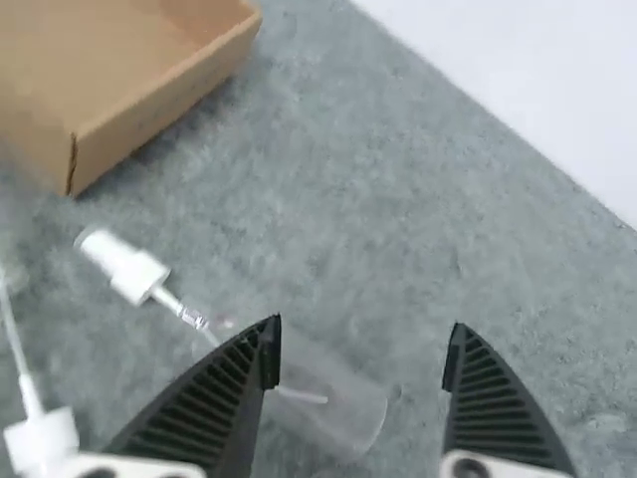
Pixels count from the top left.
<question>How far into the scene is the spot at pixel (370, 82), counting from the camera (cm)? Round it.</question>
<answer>39</answer>
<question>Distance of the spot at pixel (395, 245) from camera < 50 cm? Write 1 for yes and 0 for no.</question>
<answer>1</answer>
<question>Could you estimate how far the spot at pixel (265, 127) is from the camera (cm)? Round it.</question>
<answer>31</answer>
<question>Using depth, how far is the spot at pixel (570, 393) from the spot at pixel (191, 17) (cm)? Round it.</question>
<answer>39</answer>
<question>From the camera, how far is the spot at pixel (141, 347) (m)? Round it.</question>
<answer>0.22</answer>
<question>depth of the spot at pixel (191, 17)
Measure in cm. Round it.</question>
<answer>29</answer>
